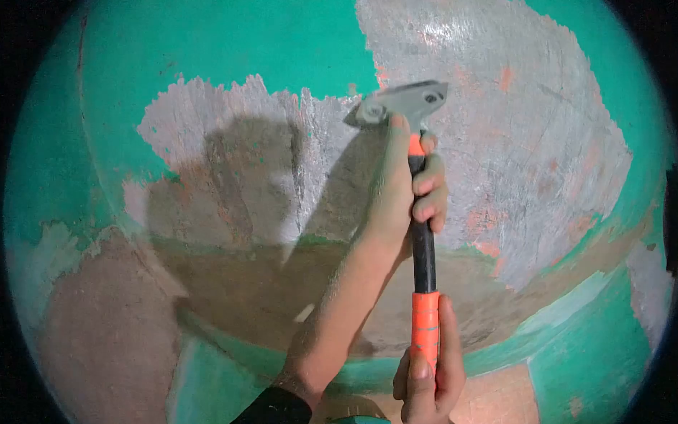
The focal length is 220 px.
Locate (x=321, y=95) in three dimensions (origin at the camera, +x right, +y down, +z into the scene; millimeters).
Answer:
(-20, -129, 219)

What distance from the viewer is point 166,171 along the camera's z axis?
0.27m

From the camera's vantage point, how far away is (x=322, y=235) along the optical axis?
33.9cm

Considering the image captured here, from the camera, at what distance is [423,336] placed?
0.15m

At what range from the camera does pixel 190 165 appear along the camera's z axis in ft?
0.88

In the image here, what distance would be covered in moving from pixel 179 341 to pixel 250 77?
0.77 metres

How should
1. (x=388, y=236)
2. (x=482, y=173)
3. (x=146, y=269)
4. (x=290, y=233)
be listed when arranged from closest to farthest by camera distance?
(x=388, y=236) < (x=482, y=173) < (x=290, y=233) < (x=146, y=269)

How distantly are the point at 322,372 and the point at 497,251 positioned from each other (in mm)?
373

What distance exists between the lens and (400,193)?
0.17 metres

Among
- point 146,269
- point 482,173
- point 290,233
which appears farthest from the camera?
point 146,269

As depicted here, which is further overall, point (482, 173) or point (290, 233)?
point (290, 233)

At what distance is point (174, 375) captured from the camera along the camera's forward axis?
1.405ft

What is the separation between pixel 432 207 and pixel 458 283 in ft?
1.08

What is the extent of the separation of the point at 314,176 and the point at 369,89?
0.13 metres

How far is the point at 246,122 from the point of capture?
23.6cm

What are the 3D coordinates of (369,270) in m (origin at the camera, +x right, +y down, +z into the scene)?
(0.028, 0.054, 0.198)

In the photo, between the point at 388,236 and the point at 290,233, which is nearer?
the point at 388,236

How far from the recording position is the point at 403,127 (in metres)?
0.18

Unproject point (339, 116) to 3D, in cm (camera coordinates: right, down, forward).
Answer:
(0.0, -10.8, 23.3)

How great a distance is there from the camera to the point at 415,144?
0.18 m

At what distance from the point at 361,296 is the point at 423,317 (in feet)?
0.24

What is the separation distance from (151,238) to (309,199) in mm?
383
